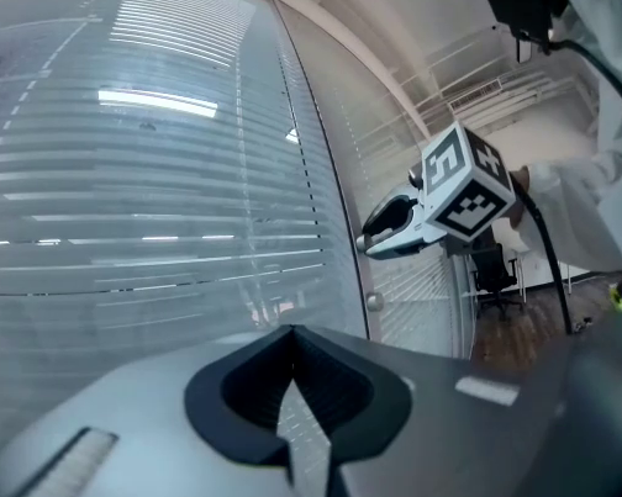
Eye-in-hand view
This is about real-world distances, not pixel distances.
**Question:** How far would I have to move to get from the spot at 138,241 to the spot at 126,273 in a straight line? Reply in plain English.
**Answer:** That's roughly 2.8 centimetres.

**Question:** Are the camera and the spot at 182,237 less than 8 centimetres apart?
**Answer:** Nope

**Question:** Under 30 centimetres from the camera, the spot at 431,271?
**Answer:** Nope

